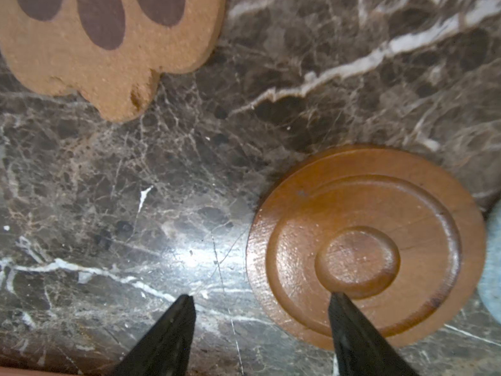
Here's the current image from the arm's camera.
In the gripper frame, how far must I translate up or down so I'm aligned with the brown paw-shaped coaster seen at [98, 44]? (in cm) The brown paw-shaped coaster seen at [98, 44] is 9.6 centimeters up.
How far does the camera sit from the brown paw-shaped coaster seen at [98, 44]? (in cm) 9.0 centimeters or so.
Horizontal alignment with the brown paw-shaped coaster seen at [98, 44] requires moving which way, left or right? Confirmed: left.
